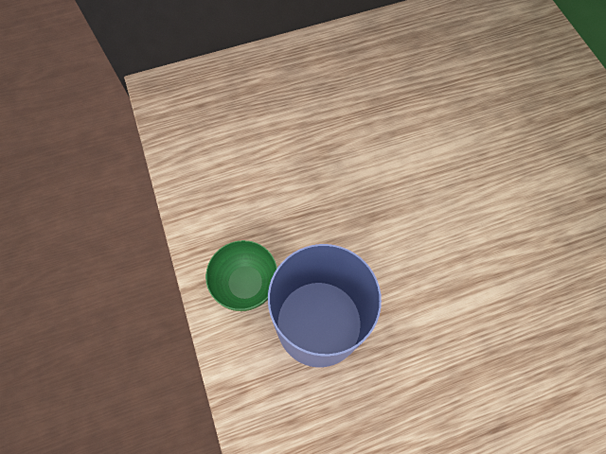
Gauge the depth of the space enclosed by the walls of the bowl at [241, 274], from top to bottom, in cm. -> 4.3 centimetres
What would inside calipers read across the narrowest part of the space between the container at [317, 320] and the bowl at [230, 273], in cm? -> 1.2 centimetres
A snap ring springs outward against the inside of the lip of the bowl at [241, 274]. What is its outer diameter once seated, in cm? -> 9.6 centimetres
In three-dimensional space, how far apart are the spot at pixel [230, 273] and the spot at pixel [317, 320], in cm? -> 14.4 centimetres
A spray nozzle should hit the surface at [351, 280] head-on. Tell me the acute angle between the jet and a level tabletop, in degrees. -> 0 degrees
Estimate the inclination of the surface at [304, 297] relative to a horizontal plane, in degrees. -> 0 degrees
